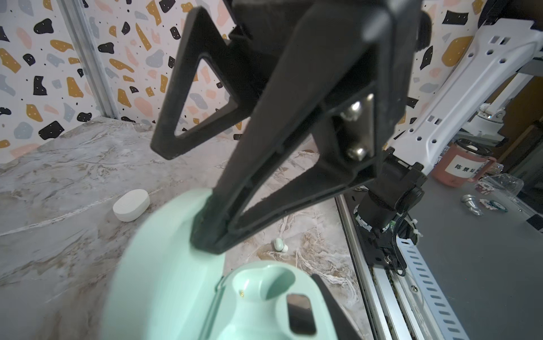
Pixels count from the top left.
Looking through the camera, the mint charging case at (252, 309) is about 0.056 m away.
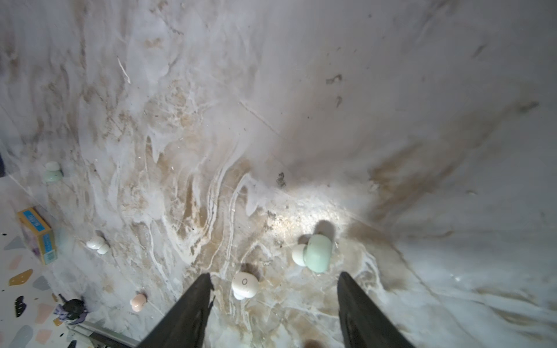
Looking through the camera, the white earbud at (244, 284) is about 0.145 m away.
